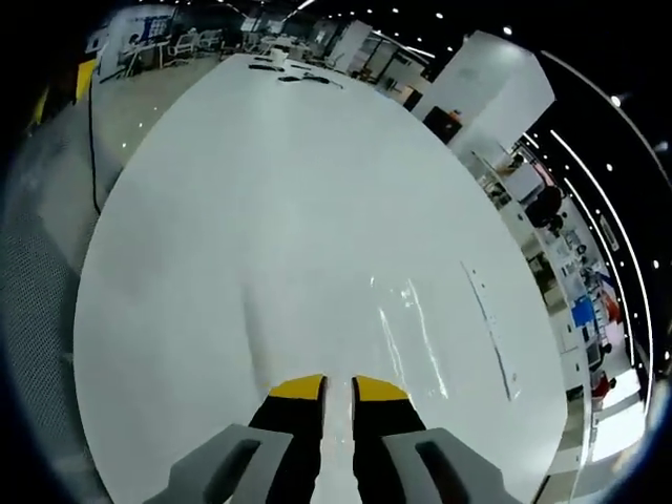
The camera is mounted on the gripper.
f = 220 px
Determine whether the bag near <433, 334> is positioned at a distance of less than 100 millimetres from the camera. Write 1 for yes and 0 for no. 0
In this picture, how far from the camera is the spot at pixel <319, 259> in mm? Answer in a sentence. The scene depth at the spot at pixel <319, 259> is 246 millimetres.
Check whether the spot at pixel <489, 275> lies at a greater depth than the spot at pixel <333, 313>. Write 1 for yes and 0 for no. 1
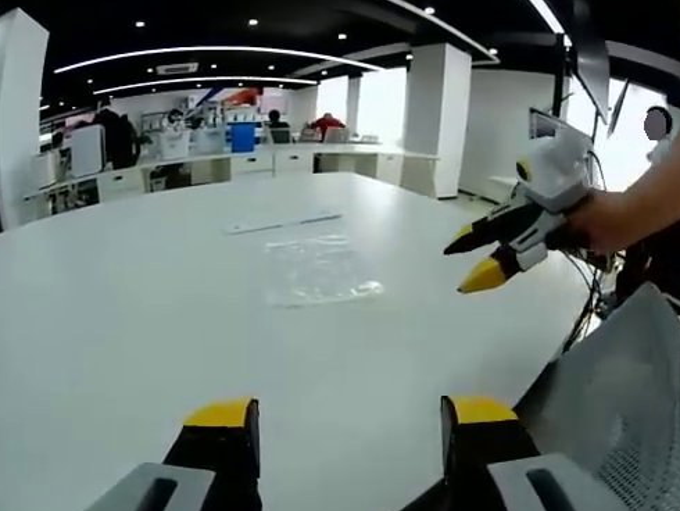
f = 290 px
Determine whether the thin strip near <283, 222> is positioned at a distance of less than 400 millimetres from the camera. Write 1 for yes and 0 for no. 0
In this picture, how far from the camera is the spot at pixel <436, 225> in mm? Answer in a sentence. The scene depth at the spot at pixel <436, 225> is 737 millimetres.
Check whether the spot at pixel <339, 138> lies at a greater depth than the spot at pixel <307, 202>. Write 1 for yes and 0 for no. 1
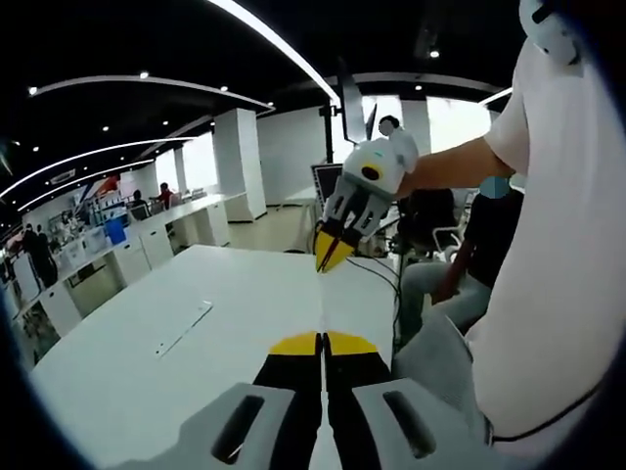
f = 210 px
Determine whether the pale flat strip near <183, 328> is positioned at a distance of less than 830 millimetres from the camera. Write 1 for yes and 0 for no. 1
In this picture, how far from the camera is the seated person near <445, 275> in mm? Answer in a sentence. The scene depth at the seated person near <445, 275> is 870 millimetres.
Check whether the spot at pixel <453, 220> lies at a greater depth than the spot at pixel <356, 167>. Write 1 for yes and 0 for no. 1
